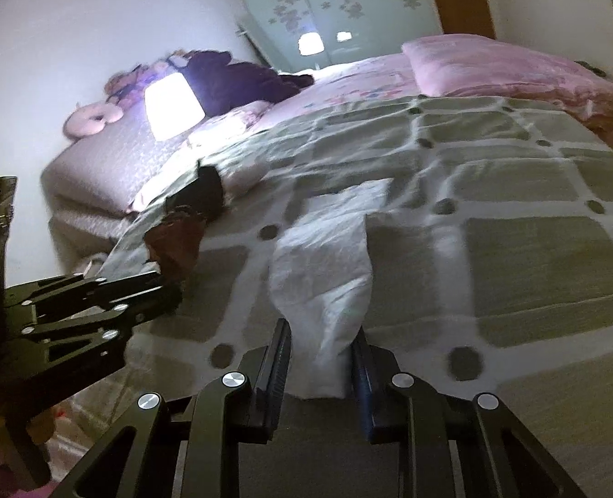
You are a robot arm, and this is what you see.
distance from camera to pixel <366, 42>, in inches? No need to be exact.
The depth is 105 in.
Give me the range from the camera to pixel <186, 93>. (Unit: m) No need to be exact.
It's roughly 0.70 m from the lens.
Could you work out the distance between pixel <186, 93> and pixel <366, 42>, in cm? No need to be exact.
Straight line: 301 cm.
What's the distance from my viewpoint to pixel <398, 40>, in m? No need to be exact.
Roughly 2.55 m.
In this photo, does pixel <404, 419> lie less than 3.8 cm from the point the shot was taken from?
No
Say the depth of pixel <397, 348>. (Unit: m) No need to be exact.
0.11 m from the camera.
